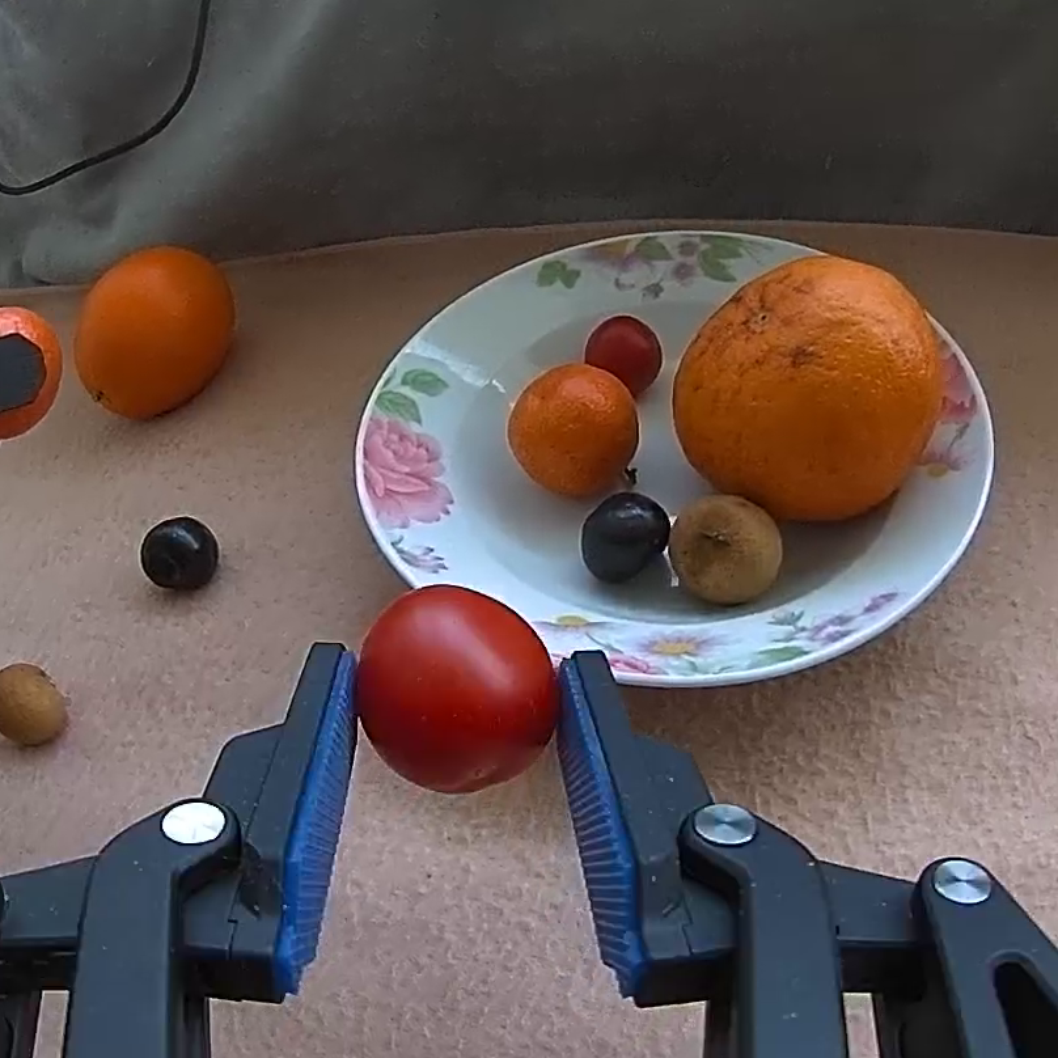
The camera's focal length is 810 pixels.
Not the length, the width: how wide is the red tomato near (453, 677)? A rough figure will do. Reply in plain English.
=> For the red tomato near (453, 677), the width is 32 mm.
For the red tomato near (453, 677) and the flowered plate near (445, 499), which is farther from the camera? Reply in plain English.
=> Of the red tomato near (453, 677) and the flowered plate near (445, 499), the more distant from the viewpoint is the flowered plate.
